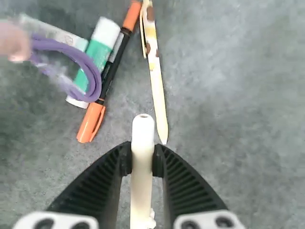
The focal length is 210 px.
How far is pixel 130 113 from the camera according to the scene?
0.218 meters

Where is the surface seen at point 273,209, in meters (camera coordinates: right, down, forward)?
(0.126, 0.103, 0.234)

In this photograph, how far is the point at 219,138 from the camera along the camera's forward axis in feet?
0.742

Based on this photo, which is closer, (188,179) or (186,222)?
(186,222)

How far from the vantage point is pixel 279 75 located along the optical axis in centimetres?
22.6

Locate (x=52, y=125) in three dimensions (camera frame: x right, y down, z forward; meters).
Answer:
(-0.104, 0.011, 0.213)

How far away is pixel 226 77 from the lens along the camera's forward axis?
0.222 metres

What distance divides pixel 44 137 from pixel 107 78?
0.282ft

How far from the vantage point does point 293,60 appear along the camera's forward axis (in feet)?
0.742

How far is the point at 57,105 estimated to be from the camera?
21.2 cm

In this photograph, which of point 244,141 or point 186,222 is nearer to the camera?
point 186,222

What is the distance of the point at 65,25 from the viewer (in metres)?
0.206

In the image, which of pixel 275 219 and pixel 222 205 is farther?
pixel 275 219

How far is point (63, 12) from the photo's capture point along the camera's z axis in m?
0.205

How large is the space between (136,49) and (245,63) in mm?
113

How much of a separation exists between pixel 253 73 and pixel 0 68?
0.821 feet
